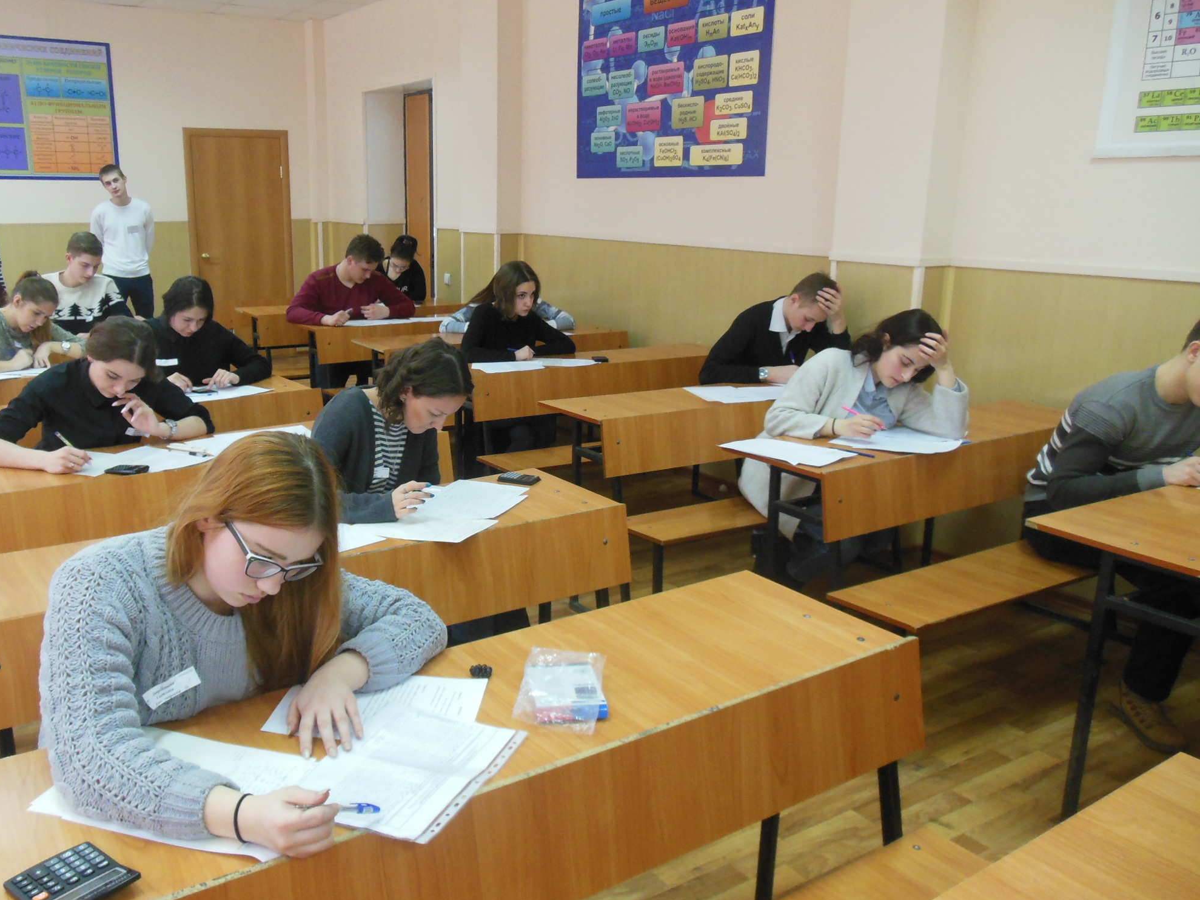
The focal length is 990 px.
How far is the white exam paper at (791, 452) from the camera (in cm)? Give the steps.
Edges: (722, 446), (859, 455)
Real size: about 43.8 cm
Apparent size = sqrt((859 - 722)^2 + (455 - 446)^2) = 137 px
Depth = focal length * real size / apparent size = 990 * 43.8 / 137 = 316.5 cm
